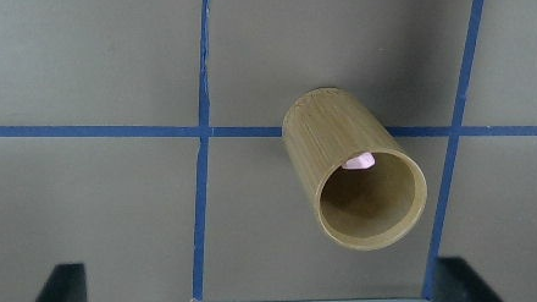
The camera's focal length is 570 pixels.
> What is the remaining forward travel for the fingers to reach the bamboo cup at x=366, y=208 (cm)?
28.4 cm
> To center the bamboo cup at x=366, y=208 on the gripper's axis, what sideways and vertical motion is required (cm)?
10.9 cm to the right, 8.6 cm down
